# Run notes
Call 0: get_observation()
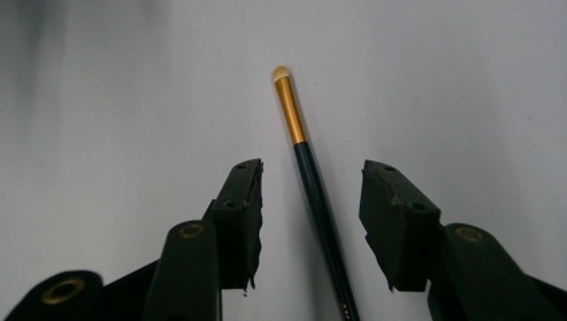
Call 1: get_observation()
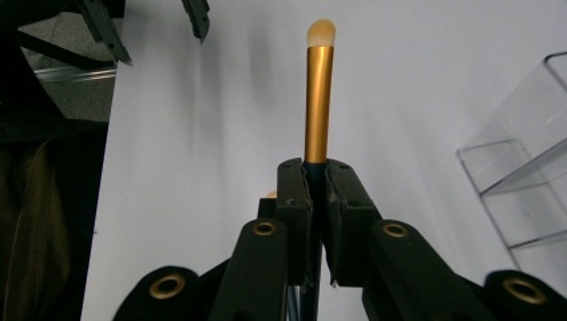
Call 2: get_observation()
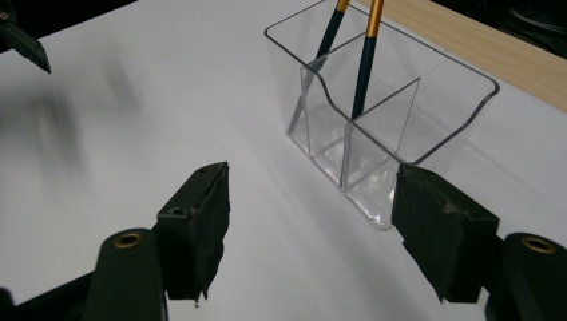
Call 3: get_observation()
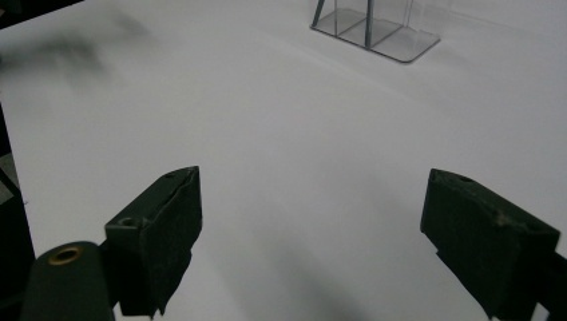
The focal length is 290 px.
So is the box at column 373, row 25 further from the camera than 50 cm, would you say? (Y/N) N.
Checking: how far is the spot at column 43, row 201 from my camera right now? 22.1 cm.
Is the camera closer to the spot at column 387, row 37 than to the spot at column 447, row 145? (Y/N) N.
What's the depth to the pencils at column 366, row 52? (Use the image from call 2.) 18.8 cm.
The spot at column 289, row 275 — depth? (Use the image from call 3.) 15.5 cm.
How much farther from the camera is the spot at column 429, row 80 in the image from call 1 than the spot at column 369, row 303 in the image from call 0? 15.8 cm.
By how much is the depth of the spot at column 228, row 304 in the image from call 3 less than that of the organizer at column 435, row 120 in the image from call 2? 3.8 cm.
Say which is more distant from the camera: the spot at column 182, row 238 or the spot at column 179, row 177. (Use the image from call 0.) The spot at column 179, row 177.
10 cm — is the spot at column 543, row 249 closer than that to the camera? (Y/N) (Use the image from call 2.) Y.
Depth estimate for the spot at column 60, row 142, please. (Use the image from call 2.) 31.4 cm.
